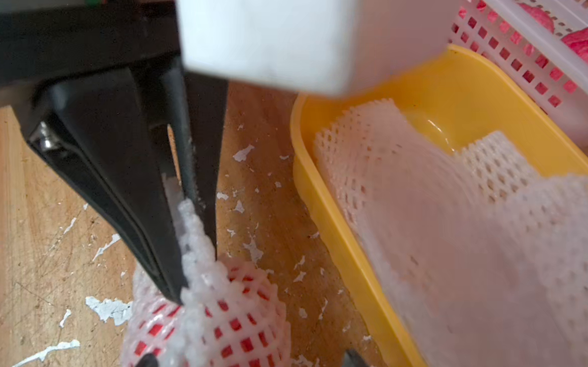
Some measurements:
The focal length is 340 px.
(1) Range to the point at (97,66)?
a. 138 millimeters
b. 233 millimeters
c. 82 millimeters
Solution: c
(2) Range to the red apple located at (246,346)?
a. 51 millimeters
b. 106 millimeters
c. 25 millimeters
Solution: b
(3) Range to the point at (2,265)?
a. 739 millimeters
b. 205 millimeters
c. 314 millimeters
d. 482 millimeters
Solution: b
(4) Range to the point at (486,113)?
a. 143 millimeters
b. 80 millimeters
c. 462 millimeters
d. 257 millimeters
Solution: d
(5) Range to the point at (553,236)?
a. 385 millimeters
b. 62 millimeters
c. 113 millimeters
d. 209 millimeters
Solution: d
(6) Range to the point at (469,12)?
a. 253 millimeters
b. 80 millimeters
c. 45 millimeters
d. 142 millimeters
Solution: a
